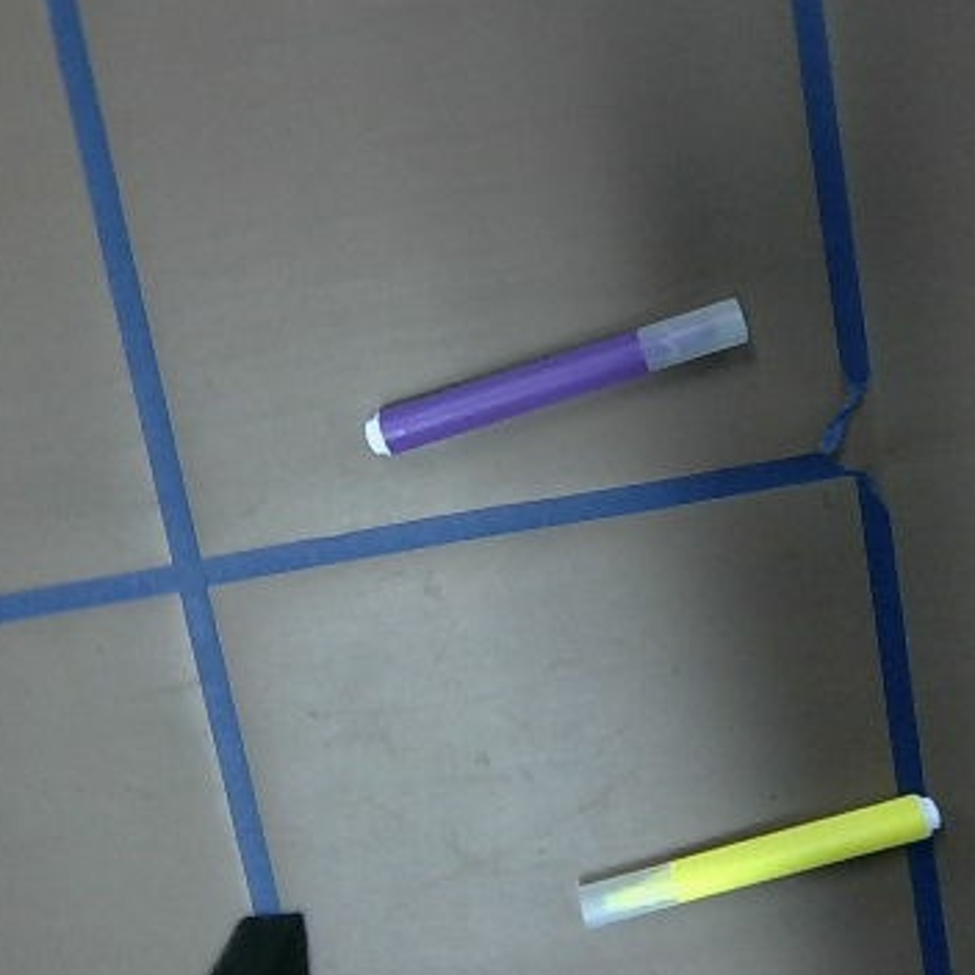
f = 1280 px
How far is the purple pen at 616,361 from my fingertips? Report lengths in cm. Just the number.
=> 28.5
